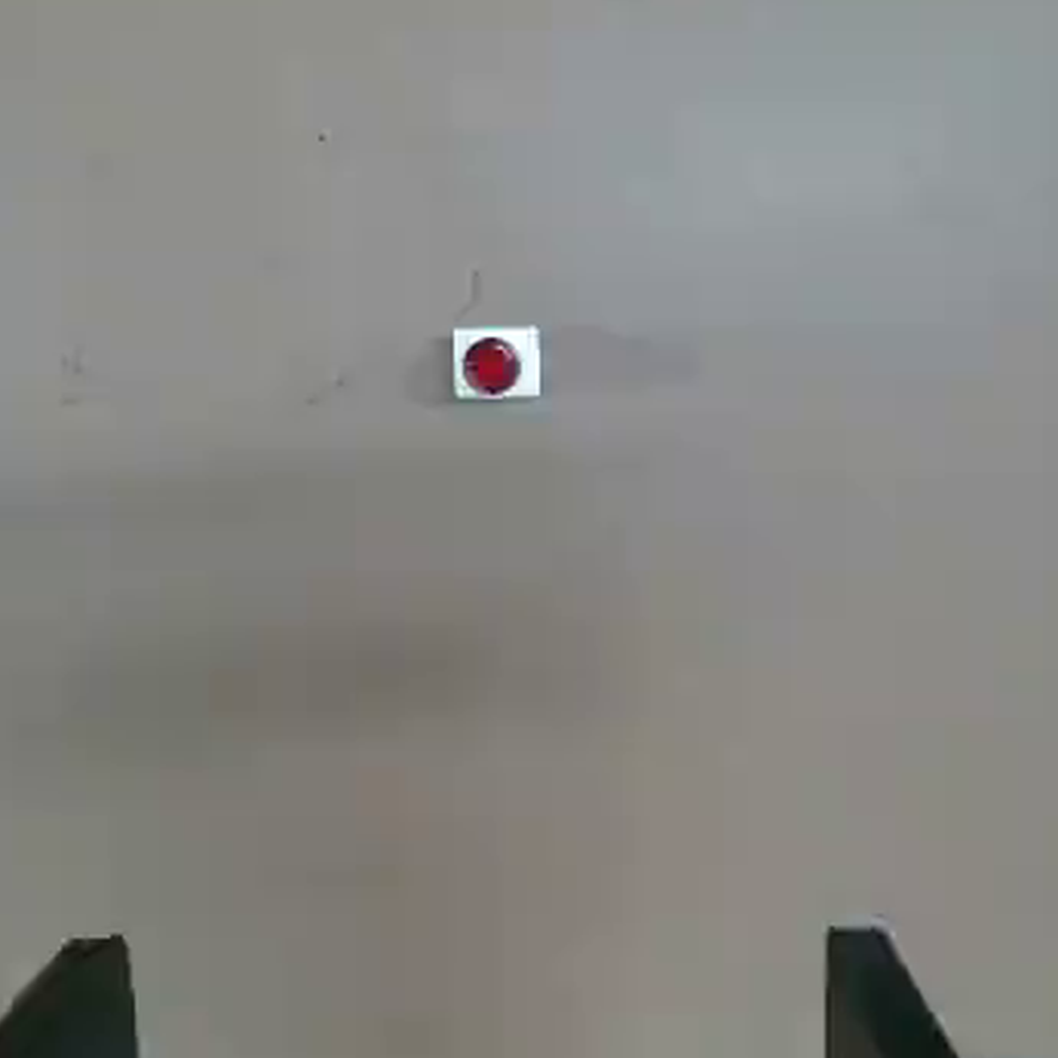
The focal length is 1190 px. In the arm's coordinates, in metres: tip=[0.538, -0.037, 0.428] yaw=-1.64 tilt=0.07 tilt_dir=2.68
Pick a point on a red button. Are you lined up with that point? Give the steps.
Red button: pixel (495, 366)
Going straight down, the gripper lands at: (564, 482)
Gap right in the image ≈ -0.027 m
Gap up in the image ≈ 0.059 m
Image right, in the arm's axes = (cos(yaw), sin(yaw)) = (cos(-1.64), sin(-1.64)) = (-0.069, -0.998)
Image up, in the arm's axes = (-sin(yaw), cos(yaw)) = (0.998, -0.069)
Move = gap right × image right + gap up × image up = -0.027 × (-0.069, -0.998) + 0.059 × (0.998, -0.069) = (0.061, 0.023) m
Goal = tip + move = (0.538, -0.037) + (0.061, 0.023) = (0.599, -0.014) m
Distance to move = √(0.061² + 0.023²) = 0.065 m
Lined up (within 0.02 m)? 0.065 ≥ 0.02, so no
